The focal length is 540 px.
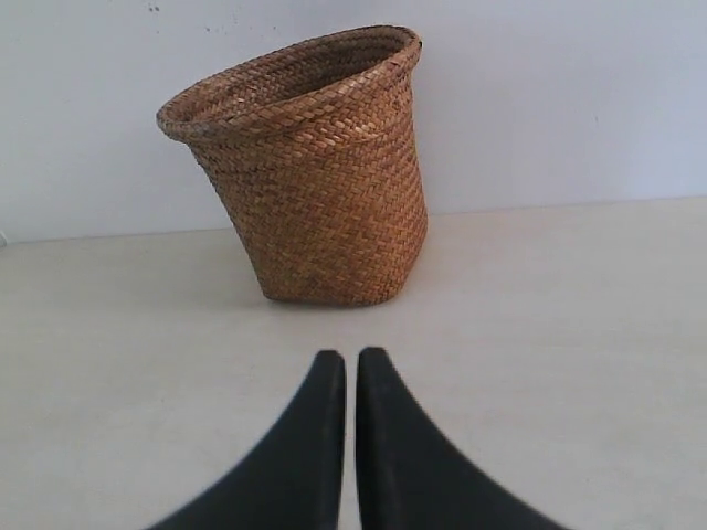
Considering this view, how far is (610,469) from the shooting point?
34.1cm

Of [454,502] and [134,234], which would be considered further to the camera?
[134,234]

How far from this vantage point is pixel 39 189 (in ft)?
3.06

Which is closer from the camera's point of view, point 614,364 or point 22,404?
point 614,364

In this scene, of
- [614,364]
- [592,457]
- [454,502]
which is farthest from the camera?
[614,364]

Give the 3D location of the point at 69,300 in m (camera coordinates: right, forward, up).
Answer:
(-0.397, 0.770, -0.081)

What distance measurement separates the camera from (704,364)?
39.2cm

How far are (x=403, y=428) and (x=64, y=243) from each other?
1049 millimetres

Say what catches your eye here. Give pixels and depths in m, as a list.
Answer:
- basket [308, 167]: 0.466 m

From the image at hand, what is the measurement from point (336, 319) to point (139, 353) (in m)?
0.23

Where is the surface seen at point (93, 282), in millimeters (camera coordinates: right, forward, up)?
(-380, 807, -57)

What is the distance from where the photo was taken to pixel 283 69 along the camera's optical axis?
0.66 meters

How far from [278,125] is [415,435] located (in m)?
0.37

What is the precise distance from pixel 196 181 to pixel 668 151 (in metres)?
0.61

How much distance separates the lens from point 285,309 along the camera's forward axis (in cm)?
60.2

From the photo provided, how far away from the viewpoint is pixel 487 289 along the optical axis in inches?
21.13

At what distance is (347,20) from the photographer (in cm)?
61.1

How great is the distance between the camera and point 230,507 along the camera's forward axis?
0.204ft
